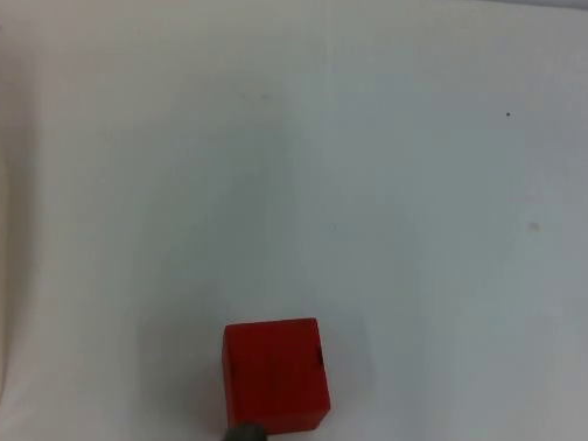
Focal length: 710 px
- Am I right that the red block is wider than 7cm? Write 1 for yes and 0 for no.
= 0
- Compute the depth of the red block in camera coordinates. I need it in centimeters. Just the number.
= 35.7
